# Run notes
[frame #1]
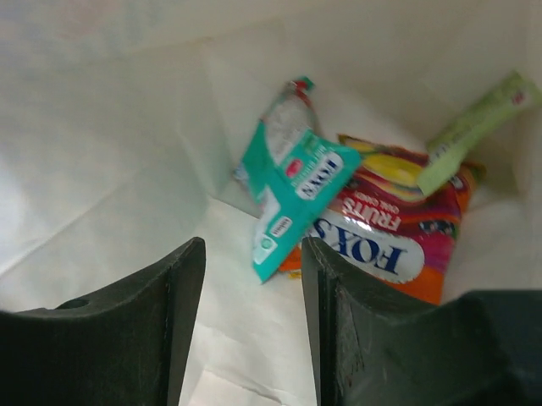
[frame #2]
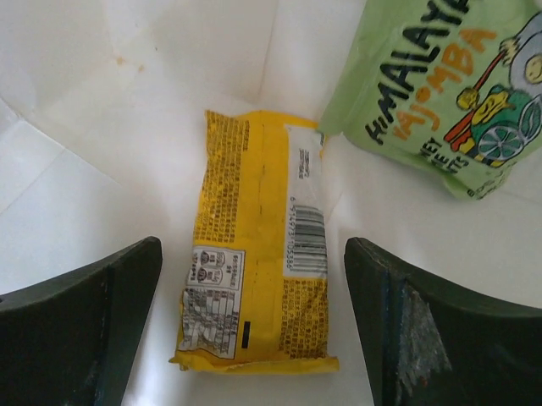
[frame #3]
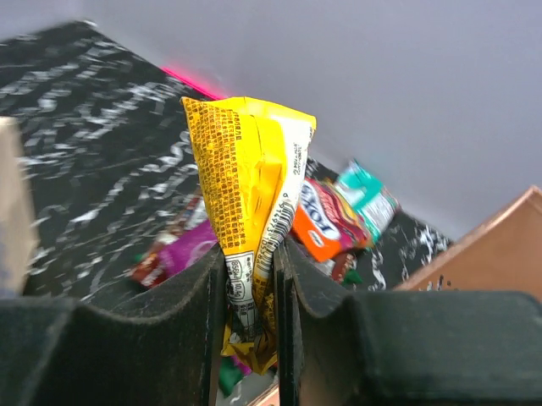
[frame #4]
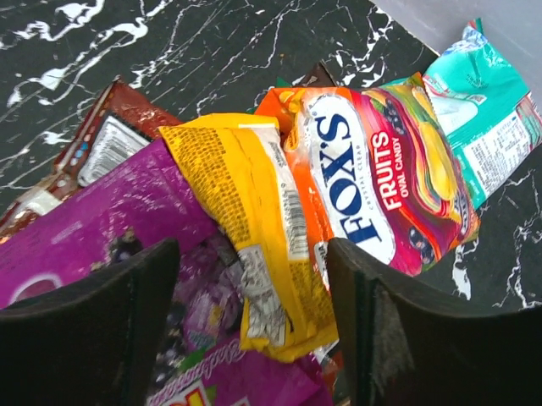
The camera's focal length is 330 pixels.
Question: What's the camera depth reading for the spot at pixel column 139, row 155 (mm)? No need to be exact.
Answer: 154

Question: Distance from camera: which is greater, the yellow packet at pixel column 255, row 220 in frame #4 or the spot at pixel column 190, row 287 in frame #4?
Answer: spot at pixel column 190, row 287 in frame #4

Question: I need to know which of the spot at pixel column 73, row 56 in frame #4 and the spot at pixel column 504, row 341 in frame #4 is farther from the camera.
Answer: spot at pixel column 73, row 56 in frame #4

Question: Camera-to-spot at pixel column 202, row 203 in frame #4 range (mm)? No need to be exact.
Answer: 143

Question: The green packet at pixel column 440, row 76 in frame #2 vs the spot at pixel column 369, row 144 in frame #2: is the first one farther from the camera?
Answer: No

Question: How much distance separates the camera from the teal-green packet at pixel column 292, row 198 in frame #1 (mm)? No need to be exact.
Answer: 264

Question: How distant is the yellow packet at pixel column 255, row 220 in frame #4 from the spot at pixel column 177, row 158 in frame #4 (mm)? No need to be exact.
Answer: 46

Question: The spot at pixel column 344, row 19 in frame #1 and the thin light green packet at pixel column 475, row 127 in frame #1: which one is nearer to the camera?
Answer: thin light green packet at pixel column 475, row 127 in frame #1

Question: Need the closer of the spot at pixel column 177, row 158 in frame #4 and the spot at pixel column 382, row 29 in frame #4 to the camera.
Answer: spot at pixel column 177, row 158 in frame #4

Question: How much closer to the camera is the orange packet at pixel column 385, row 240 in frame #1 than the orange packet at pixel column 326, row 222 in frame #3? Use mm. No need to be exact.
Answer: 195

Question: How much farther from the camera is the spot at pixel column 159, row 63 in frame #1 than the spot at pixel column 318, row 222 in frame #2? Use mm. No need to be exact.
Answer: 135

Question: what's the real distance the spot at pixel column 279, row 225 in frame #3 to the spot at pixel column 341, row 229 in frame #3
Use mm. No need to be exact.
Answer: 329

